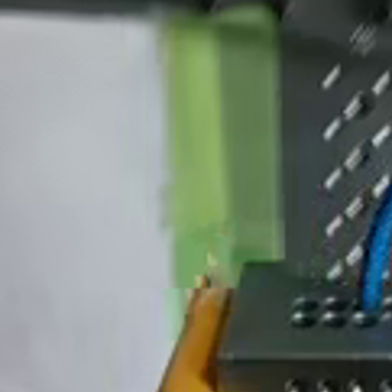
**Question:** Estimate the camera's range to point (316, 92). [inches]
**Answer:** 14.2 in

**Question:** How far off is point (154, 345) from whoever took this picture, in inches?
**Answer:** 17.5 in

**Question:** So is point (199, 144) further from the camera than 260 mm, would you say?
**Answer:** Yes

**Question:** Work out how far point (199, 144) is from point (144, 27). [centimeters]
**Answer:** 5.0 cm

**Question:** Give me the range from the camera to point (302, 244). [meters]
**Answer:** 0.386 m

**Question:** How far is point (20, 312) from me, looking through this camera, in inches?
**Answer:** 18.9 in

